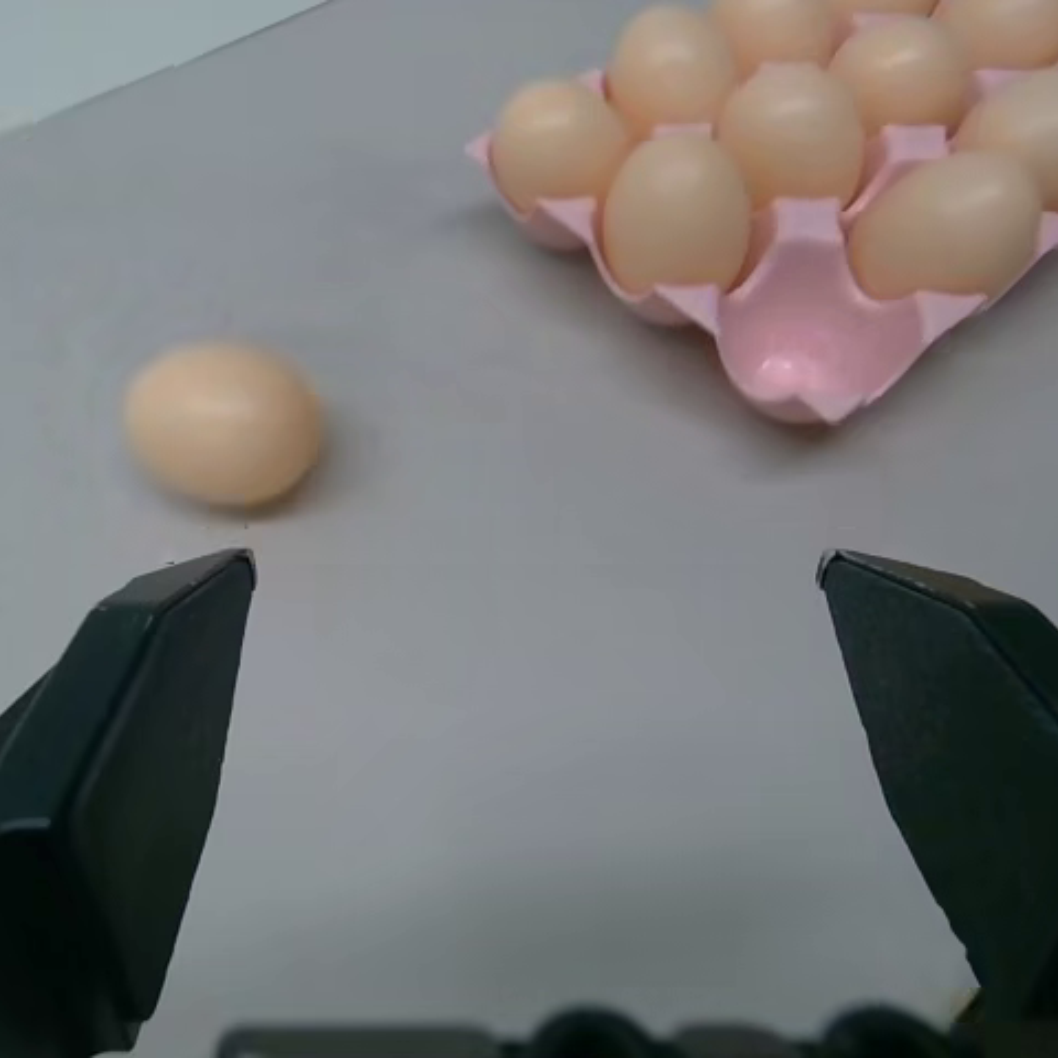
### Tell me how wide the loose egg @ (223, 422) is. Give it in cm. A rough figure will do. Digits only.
5

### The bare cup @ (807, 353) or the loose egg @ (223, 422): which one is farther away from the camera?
bare cup

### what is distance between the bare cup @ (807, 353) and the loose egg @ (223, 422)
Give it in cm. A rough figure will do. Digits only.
15

